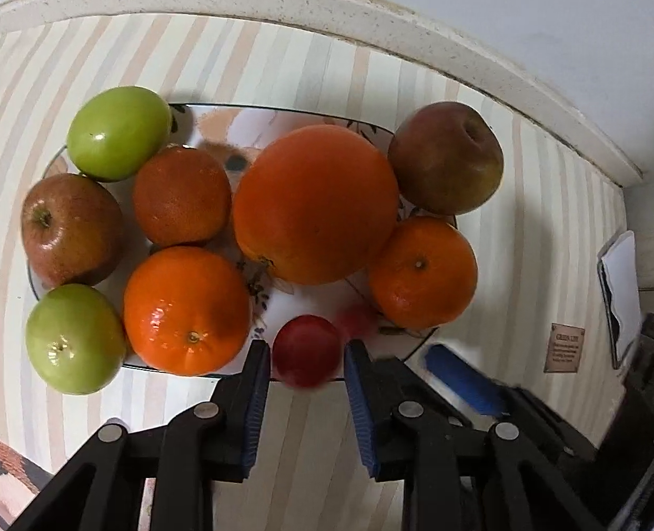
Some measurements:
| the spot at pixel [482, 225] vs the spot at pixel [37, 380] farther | the spot at pixel [482, 225] |
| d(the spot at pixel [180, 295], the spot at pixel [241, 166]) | 10.0 cm |
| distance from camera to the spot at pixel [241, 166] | 19.2 cm |
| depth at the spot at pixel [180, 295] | 12.6 cm |
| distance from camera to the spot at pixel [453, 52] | 21.9 cm |
